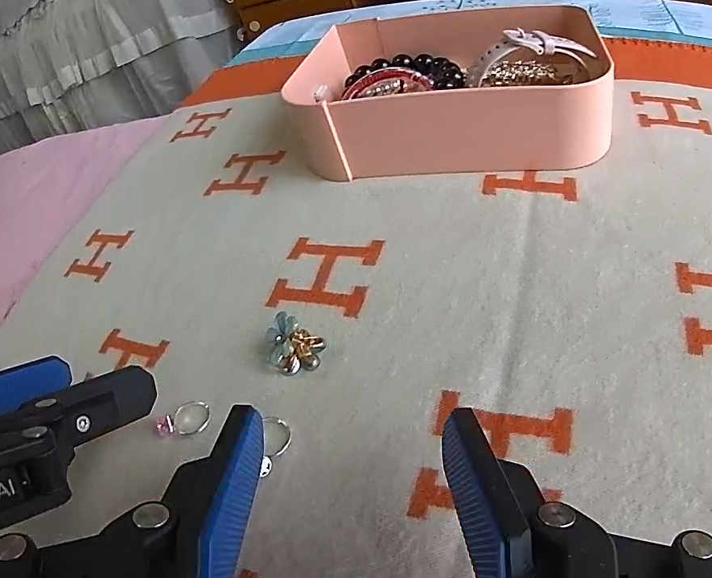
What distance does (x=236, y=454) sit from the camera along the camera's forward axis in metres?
0.097

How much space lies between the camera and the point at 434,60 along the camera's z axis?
0.304 metres

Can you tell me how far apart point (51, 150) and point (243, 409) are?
1.058 metres

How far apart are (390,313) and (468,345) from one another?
0.035 m

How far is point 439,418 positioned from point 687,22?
421 millimetres

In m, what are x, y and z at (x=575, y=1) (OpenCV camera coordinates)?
(0.215, -0.284, 0.390)

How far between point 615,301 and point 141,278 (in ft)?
0.784

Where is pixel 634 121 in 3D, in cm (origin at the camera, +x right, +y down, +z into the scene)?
(15.8, -9.6, 23.7)

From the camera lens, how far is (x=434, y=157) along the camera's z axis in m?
0.241

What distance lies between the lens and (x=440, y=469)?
147 millimetres

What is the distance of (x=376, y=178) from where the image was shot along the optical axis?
0.259 m

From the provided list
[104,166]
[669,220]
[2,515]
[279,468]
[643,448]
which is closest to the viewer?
[2,515]

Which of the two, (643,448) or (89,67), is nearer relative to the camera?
(643,448)

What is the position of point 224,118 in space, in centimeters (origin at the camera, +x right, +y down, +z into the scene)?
(-10.7, -13.9, 37.5)

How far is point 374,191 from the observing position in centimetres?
25.1

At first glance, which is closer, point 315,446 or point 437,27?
point 315,446

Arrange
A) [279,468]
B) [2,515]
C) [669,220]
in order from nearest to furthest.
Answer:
[2,515], [279,468], [669,220]

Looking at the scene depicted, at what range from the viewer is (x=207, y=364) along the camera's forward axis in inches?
8.04

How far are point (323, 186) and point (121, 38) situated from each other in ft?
4.501

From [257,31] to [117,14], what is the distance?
1.458ft

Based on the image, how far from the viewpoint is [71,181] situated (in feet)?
2.399

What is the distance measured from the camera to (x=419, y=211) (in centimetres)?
23.2

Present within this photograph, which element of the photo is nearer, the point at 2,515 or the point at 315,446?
the point at 2,515
